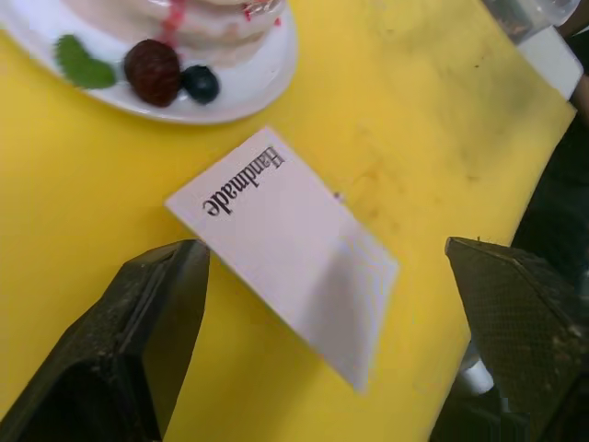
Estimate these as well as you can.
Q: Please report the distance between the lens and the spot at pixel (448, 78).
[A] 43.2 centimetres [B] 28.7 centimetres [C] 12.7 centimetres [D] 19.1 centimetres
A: [B]
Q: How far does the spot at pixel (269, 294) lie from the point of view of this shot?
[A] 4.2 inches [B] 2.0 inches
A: [A]
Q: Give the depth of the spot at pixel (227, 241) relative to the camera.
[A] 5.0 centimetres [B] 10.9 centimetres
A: [B]
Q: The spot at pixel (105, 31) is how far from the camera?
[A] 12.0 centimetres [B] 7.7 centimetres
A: [A]
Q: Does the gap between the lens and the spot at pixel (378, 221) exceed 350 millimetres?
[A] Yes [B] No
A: [B]
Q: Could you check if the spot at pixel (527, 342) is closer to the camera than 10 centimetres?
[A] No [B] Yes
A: [B]
